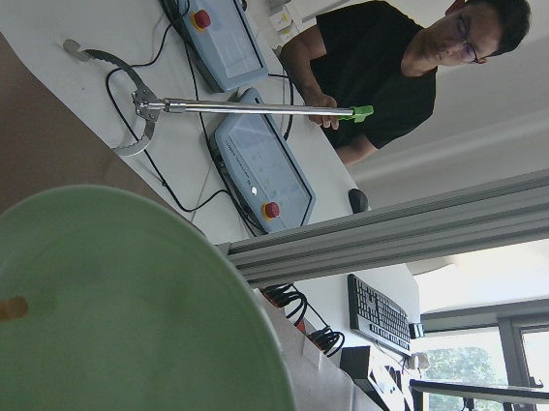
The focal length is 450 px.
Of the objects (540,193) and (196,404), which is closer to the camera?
(196,404)

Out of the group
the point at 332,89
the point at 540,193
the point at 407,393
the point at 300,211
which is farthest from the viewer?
the point at 332,89

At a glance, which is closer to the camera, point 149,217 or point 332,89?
point 149,217

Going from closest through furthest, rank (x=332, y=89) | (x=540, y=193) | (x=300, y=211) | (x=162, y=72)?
(x=540, y=193) → (x=162, y=72) → (x=300, y=211) → (x=332, y=89)

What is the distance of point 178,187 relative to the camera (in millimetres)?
674

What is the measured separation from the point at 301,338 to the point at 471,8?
105.2 cm

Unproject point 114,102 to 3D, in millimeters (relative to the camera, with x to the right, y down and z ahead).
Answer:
(-215, -138, 602)

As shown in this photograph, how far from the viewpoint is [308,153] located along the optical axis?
1.130 metres

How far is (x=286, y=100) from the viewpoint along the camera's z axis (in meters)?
1.098

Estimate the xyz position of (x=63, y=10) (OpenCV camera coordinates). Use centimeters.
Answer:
(-26.6, -24.7, 56.3)

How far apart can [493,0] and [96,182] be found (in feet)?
3.990

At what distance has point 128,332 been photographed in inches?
7.56

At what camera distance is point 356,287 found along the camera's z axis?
115.7cm

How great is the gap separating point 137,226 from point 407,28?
138.1 cm

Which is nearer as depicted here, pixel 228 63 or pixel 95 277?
pixel 95 277

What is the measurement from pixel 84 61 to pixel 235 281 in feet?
1.651

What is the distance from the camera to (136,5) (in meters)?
0.692

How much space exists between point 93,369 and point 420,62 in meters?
1.366

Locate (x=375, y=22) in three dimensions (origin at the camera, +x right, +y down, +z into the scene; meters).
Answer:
(0.303, -0.551, 1.364)

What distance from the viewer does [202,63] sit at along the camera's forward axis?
31.96 inches

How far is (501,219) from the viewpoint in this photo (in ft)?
1.276

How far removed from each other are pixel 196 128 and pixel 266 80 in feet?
1.096

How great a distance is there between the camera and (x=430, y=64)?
1351 mm
